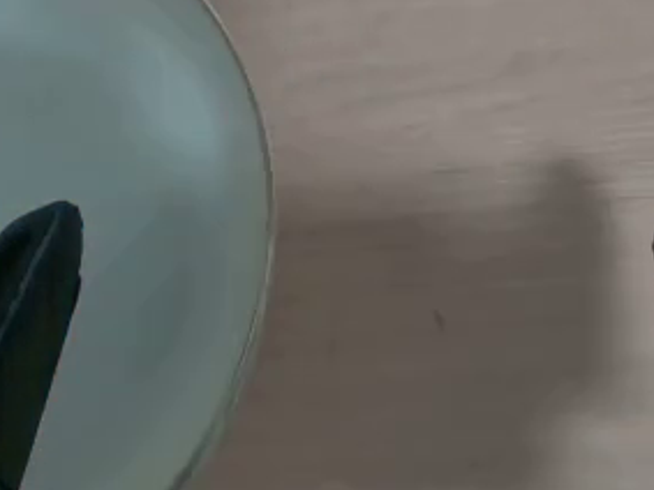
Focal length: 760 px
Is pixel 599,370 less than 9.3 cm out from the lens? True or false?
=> False.
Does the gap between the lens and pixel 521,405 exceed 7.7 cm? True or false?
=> True.
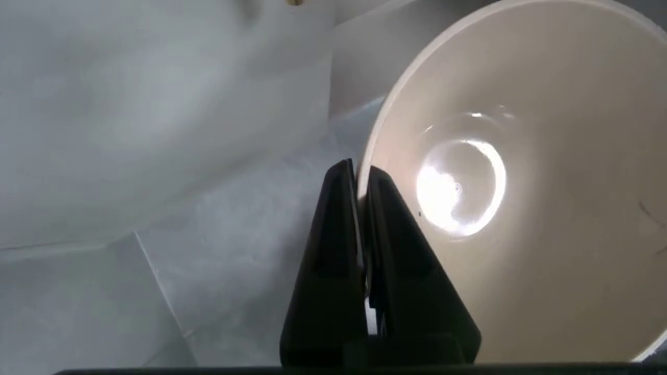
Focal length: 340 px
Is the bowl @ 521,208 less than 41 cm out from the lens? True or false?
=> True.
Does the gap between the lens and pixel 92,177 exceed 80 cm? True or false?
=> False.
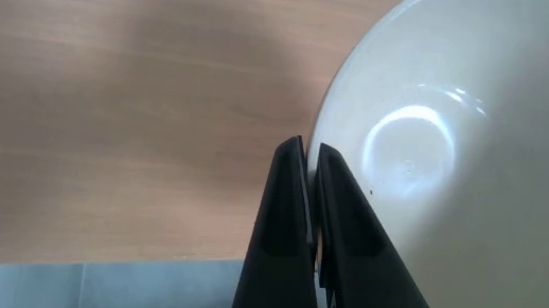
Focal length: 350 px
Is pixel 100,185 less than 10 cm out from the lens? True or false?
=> False.
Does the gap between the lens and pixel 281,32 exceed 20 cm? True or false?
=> True.
